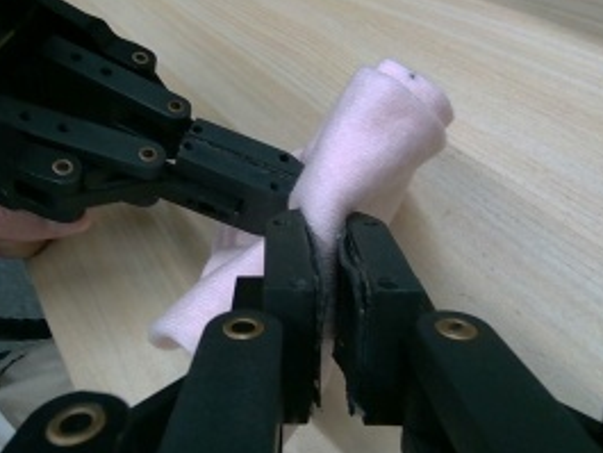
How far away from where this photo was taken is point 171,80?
243 millimetres

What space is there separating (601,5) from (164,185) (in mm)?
167

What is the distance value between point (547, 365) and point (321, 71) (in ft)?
0.466

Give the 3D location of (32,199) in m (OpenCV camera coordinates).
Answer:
(-0.073, -0.007, 0.129)

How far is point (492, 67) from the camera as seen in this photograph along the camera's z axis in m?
0.183

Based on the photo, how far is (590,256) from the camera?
0.458 ft

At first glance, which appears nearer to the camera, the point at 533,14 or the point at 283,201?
the point at 283,201

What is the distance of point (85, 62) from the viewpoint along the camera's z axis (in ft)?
0.475

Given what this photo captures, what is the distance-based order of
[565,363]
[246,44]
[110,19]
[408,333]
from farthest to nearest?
[110,19], [246,44], [565,363], [408,333]

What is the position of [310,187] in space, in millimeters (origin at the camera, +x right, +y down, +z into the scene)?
(2, -8, 98)

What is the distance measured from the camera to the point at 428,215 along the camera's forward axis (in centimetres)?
16.2

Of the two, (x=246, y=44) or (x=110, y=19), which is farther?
(x=110, y=19)

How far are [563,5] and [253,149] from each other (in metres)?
0.133

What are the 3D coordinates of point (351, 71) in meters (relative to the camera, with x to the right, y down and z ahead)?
(0.021, -0.064, 0.206)

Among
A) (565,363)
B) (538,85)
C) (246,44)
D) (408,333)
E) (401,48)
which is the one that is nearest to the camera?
(408,333)

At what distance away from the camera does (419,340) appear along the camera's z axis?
0.068m

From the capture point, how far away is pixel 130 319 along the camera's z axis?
0.573 ft

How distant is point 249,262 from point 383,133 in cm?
3.8

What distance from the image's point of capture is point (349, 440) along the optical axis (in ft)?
0.439

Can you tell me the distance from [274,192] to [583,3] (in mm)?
140

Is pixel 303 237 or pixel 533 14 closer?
pixel 303 237

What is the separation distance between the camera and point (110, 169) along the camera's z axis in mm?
134
